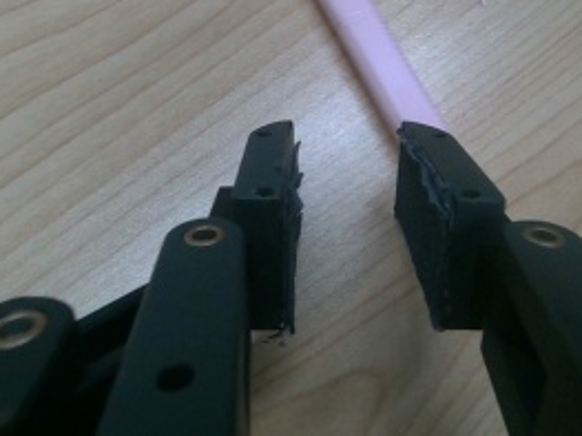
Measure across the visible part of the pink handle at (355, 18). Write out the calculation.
Actual span ≈ 1.3 cm
Edge pixels: (335, 30), (375, 7)
Apparent span = √((375 − 335)² + (30 − 7)²) = 46 px
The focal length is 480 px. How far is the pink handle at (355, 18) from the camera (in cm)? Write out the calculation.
Depth = focal length × actual span ÷ apparent span = 480 × 1.3 ÷ 46 = 13.6 cm
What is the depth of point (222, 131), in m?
0.12
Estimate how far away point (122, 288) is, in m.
0.10
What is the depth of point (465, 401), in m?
0.10
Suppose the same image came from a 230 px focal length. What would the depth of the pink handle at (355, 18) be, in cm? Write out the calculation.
Depth = focal length × actual span ÷ apparent span = 230 × 1.3 ÷ 46 = 6.5 cm
